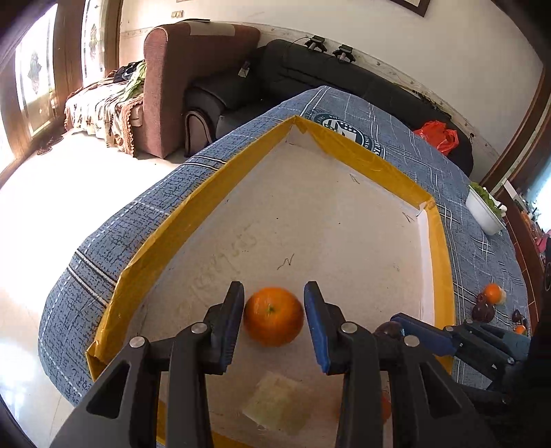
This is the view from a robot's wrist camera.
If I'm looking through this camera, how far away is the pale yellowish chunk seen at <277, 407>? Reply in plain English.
About 0.099 meters from the camera.
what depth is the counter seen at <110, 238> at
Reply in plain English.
Estimated at 0.125 meters.
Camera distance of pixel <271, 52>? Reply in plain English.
The camera is 1.126 meters from pixel <271, 52>.
